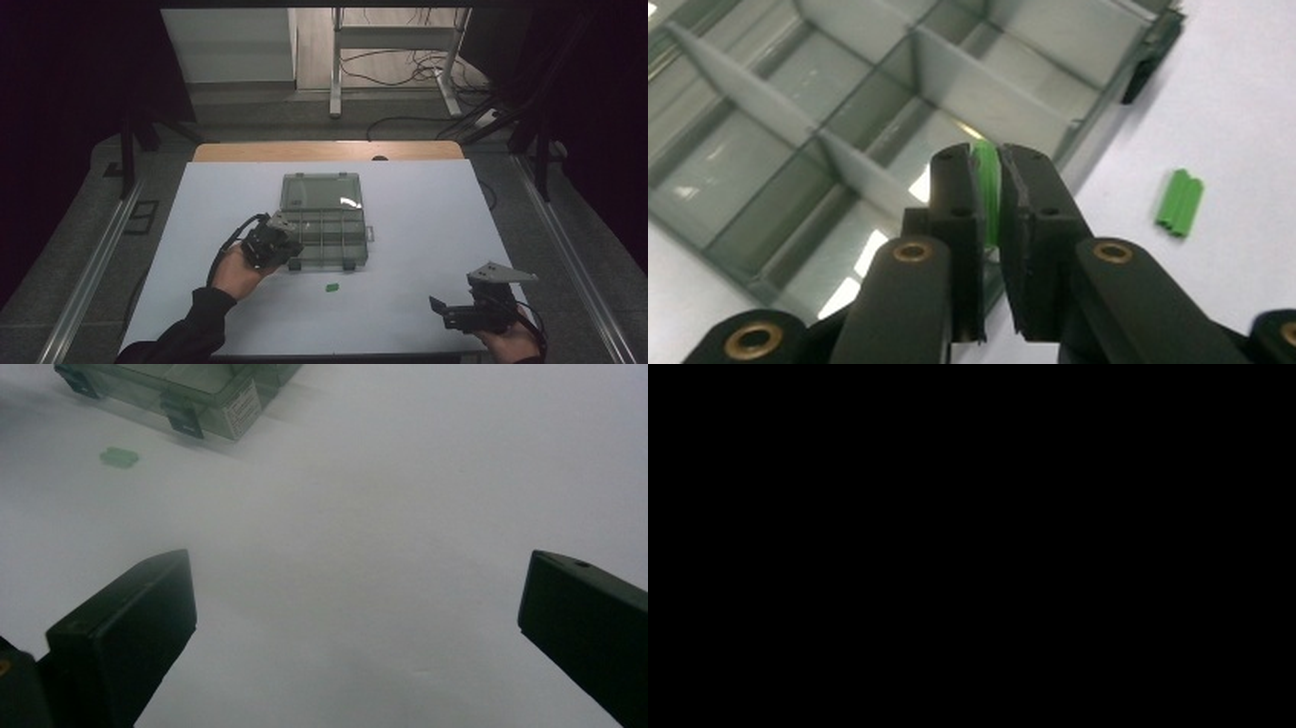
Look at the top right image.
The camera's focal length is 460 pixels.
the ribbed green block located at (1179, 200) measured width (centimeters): 1.4
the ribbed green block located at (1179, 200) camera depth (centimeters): 17.5
